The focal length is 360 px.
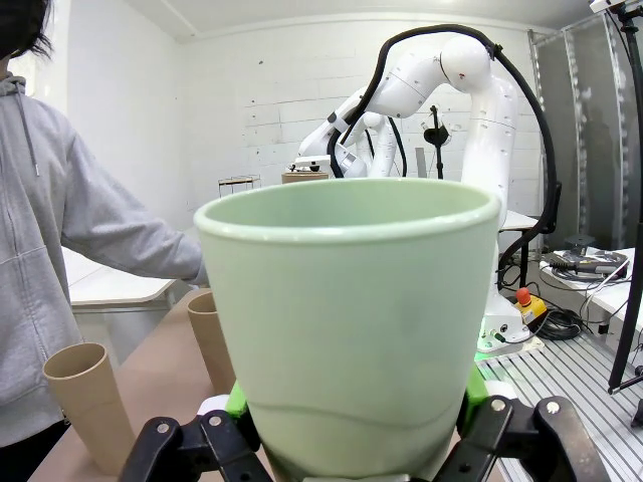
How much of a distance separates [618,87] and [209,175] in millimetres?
3950

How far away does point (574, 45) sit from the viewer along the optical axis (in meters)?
2.53

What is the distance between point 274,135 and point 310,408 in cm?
360.3

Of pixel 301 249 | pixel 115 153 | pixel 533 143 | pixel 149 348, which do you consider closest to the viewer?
pixel 301 249

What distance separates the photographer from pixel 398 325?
6.9 centimetres

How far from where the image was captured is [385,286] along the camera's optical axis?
0.07m

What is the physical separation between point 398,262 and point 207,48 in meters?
3.89

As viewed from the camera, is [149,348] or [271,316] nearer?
[271,316]

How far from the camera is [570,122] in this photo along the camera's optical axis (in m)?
2.91

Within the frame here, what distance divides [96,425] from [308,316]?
0.41 metres

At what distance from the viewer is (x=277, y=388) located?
0.08m

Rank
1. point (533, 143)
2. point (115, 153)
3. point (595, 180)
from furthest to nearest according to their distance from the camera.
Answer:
1. point (533, 143)
2. point (595, 180)
3. point (115, 153)

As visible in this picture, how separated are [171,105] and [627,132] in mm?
4038

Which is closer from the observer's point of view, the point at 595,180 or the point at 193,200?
the point at 595,180

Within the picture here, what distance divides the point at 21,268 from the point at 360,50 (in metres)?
3.57

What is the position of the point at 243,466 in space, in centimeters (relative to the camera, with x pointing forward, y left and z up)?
(8.1, 2.1, -5.6)

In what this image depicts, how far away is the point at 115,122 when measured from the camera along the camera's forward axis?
2.06m

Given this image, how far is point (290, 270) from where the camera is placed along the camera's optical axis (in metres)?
0.07

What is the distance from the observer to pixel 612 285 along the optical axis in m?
0.80

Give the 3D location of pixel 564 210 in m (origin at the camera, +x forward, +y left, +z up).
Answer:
(3.235, -2.525, 0.404)

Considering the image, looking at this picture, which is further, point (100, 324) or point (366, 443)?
point (100, 324)

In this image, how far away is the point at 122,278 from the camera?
126.1cm

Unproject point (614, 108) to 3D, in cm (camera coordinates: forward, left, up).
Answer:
(224.2, -250.0, 120.2)
